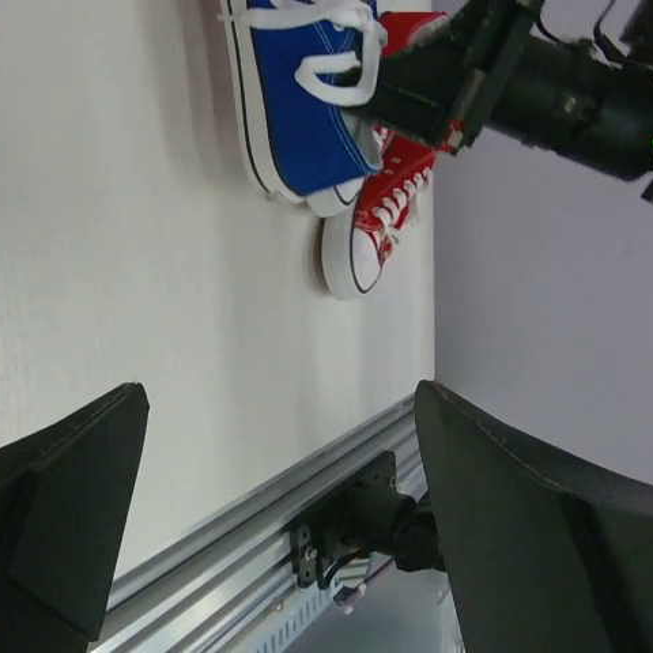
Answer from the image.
Would the blue shoe at (290, 46) need a longer hook than the red shoe at (359, 238) to pull it in to the camera? Format: JSON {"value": "no"}
If a lamp at the camera lit two equally pale objects, which would get more light, the red shoe at (359, 238) or the blue shoe at (290, 46)? Format: JSON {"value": "the blue shoe"}
